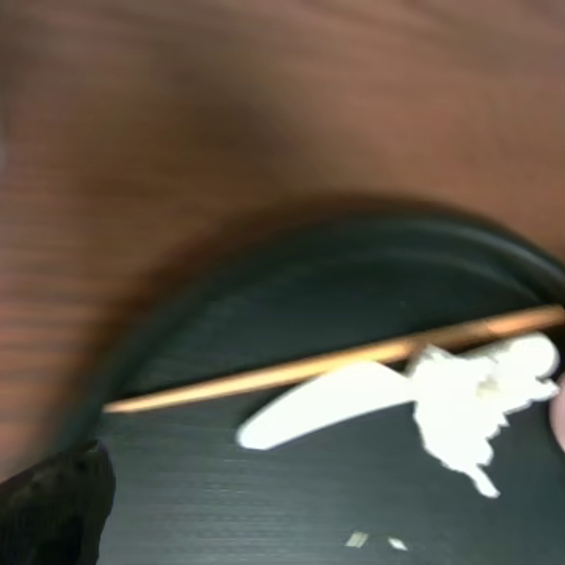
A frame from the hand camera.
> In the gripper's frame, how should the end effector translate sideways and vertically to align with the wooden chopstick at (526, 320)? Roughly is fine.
96 millimeters to the right / 71 millimeters down.
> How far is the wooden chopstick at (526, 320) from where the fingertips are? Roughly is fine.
~212 millimeters.
